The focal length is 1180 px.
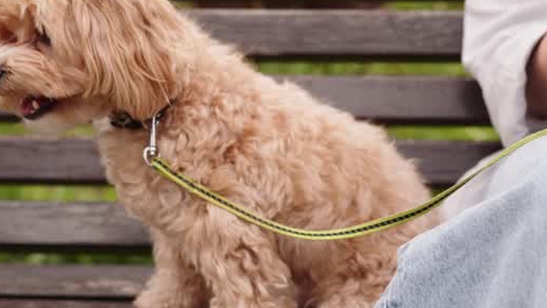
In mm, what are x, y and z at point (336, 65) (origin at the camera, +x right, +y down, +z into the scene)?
(245, -346, 4591)

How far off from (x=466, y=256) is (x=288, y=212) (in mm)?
639

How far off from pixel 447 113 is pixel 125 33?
1.00 metres

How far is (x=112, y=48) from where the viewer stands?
7.02 feet

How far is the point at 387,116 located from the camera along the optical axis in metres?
2.89

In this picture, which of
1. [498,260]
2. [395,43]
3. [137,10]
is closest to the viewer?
[498,260]

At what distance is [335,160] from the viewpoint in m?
2.32

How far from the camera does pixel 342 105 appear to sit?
115 inches

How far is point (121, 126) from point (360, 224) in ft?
1.67

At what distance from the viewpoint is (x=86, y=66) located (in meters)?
2.19

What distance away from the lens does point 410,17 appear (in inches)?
113

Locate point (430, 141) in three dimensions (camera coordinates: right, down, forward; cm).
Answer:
(39, -3, 290)

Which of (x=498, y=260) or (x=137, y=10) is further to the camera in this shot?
(x=137, y=10)

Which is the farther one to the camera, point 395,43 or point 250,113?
point 395,43

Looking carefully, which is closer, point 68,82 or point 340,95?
point 68,82

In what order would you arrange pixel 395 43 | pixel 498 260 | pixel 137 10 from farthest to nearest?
pixel 395 43 → pixel 137 10 → pixel 498 260

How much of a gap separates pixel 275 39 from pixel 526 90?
0.80m

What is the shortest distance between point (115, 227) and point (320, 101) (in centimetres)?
59

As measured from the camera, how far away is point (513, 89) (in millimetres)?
2270

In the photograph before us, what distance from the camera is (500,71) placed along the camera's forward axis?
2292 millimetres

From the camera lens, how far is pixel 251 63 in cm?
305

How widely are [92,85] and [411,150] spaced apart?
3.15ft

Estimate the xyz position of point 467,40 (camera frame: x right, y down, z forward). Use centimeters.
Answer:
(40, -23, 244)
